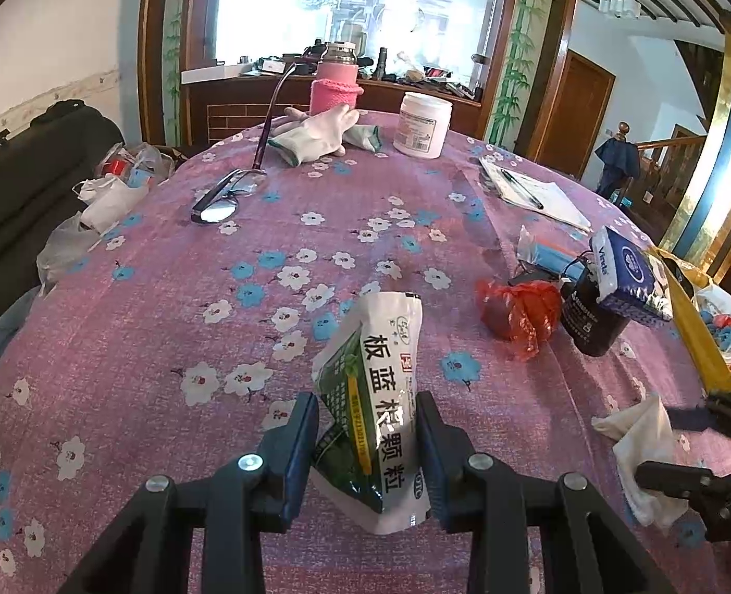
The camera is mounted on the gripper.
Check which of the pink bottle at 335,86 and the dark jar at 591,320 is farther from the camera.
I think the pink bottle.
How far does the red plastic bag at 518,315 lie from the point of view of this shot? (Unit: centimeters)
19 centimeters.
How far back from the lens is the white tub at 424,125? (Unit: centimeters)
Depth: 46 centimeters.
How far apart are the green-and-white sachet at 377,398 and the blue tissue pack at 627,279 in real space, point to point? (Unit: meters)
About 0.17 meters apart.
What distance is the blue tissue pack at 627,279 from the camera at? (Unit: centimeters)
That's 15 centimeters.
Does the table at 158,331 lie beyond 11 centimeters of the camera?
Yes
